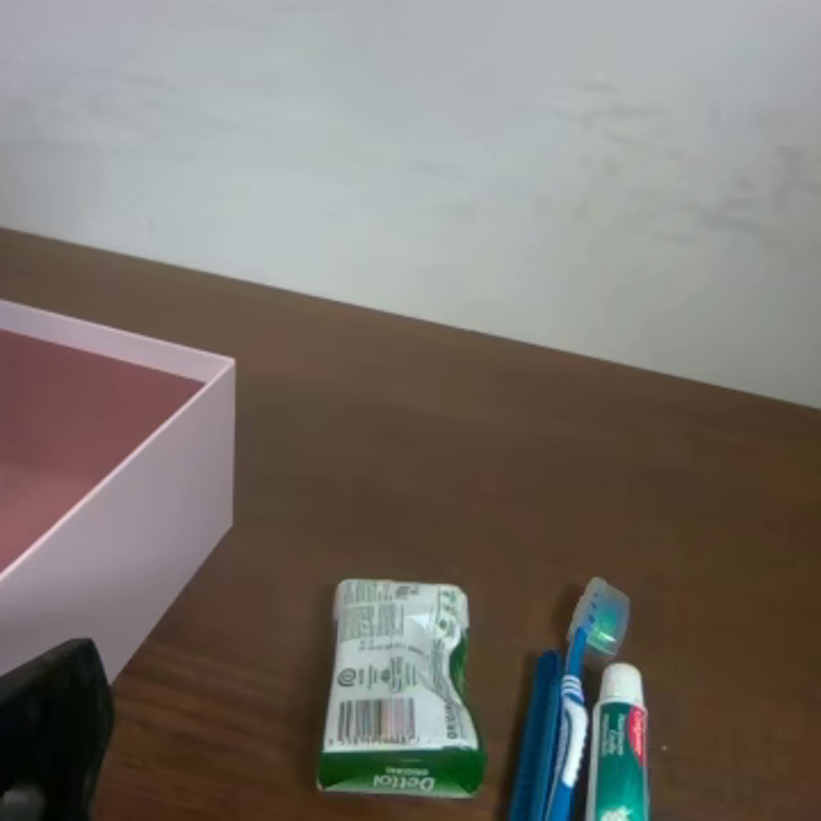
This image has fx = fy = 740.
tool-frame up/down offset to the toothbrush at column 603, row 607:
down: 15.5 cm
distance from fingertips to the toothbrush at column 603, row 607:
26.3 cm
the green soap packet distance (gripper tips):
16.7 cm
